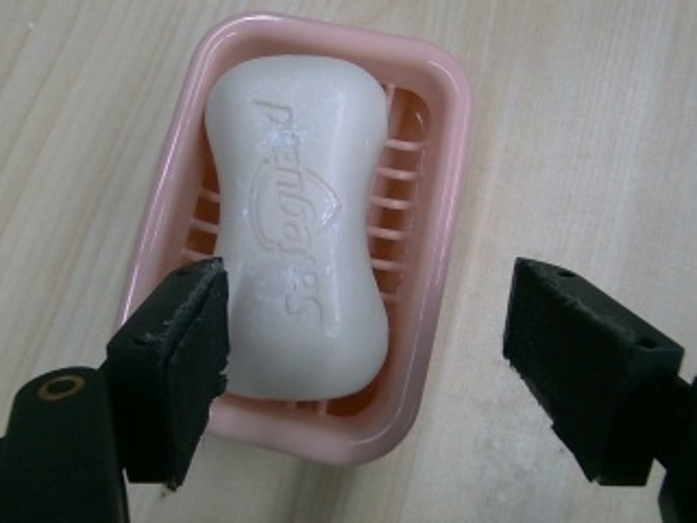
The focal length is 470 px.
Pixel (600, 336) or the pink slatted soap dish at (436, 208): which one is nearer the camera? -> The nearer one is pixel (600, 336).
